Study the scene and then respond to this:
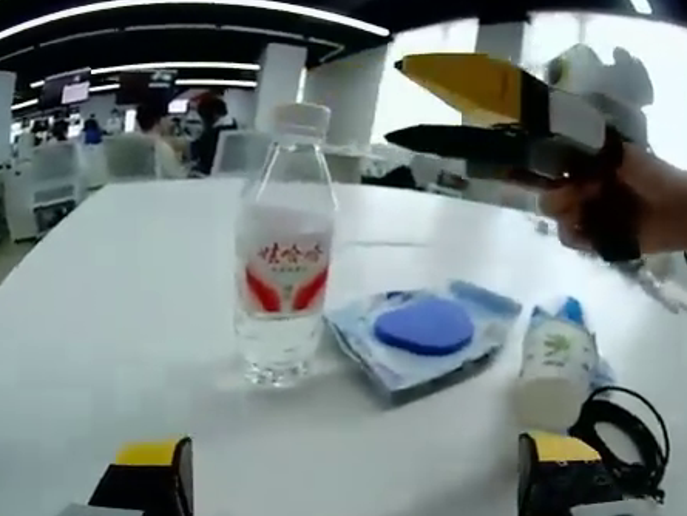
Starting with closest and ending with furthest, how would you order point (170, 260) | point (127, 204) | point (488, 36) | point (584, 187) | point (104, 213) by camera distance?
point (584, 187) → point (170, 260) → point (104, 213) → point (127, 204) → point (488, 36)

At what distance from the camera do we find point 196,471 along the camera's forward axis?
133 millimetres

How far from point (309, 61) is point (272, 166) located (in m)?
6.606

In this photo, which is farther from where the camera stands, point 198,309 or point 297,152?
point 198,309

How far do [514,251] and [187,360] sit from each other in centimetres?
69.8

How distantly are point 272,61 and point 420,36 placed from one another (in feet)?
8.647

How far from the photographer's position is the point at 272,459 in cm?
15.1

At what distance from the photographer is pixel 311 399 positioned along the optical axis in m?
0.202

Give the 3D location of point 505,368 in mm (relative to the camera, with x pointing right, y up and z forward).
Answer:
(150, -97, 262)

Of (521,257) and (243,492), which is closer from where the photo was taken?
(243,492)

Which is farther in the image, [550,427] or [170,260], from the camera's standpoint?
[170,260]

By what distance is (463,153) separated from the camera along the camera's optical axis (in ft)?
0.703

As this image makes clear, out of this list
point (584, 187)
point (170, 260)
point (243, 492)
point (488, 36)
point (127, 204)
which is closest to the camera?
point (243, 492)

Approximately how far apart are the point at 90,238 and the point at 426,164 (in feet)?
9.704

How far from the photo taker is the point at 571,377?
0.557 ft

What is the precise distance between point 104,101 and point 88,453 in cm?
457.9

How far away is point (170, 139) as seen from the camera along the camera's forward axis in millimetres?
1867

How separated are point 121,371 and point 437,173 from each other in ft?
9.805

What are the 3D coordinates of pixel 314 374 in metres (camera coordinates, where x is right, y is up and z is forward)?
(-0.021, -0.084, 0.226)

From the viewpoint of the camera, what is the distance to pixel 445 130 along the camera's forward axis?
22.0cm

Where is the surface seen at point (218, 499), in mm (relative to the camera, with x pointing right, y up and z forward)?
(-63, -117, 120)

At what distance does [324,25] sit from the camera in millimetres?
4237

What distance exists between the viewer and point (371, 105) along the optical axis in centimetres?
445.5
